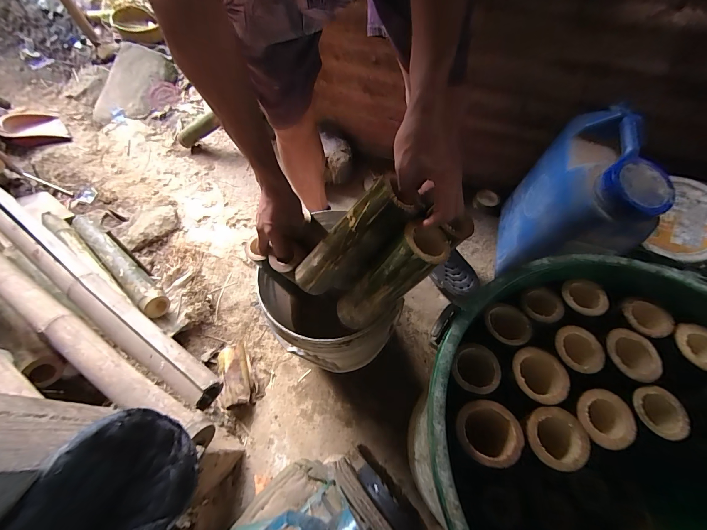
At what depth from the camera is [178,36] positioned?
15.05 inches

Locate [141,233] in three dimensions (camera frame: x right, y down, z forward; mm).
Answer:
(-700, -104, 1083)

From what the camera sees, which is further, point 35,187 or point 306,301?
point 35,187

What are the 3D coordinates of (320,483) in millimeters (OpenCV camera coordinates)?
(-51, 332, 497)

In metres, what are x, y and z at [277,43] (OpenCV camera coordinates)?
(-0.125, -0.362, 0.534)

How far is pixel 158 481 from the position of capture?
13.53 inches

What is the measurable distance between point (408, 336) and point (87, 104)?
2.00 m

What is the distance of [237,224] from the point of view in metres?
1.17

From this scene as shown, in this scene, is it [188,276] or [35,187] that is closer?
[188,276]

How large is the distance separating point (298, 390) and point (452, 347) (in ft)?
2.00

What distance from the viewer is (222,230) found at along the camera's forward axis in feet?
3.80

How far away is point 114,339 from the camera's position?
1.778ft

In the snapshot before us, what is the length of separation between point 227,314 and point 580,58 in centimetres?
110.2

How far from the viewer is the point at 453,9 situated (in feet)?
1.16

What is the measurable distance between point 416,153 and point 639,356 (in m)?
0.39

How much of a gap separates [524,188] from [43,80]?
2.59 m

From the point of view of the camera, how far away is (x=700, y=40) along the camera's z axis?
0.65 meters

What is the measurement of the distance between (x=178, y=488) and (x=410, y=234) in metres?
0.38

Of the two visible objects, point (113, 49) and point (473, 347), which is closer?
point (473, 347)

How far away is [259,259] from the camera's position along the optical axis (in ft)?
1.98

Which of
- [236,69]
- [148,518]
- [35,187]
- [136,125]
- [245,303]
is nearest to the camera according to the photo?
[148,518]

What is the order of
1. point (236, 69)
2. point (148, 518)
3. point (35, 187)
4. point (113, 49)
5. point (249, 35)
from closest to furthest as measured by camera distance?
1. point (148, 518)
2. point (236, 69)
3. point (249, 35)
4. point (35, 187)
5. point (113, 49)

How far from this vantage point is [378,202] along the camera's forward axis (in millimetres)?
392
